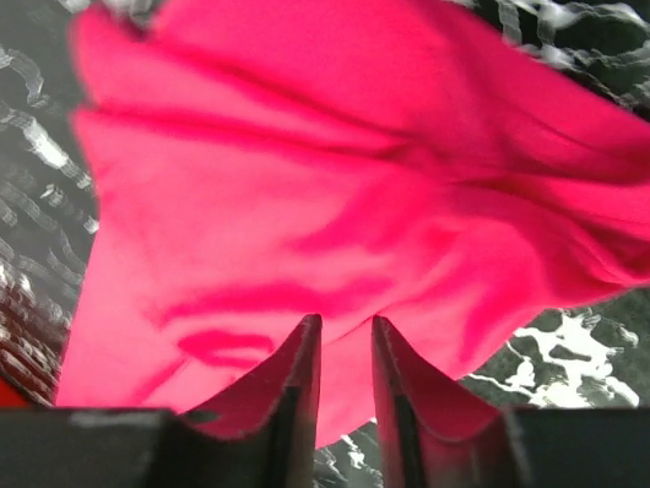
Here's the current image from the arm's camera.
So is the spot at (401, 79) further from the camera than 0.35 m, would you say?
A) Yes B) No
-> B) No
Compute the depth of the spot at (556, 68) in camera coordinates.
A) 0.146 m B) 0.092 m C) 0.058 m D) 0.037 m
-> A) 0.146 m
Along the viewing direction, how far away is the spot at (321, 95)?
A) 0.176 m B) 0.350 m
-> A) 0.176 m
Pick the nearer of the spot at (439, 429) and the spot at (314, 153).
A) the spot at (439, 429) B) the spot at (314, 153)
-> A) the spot at (439, 429)
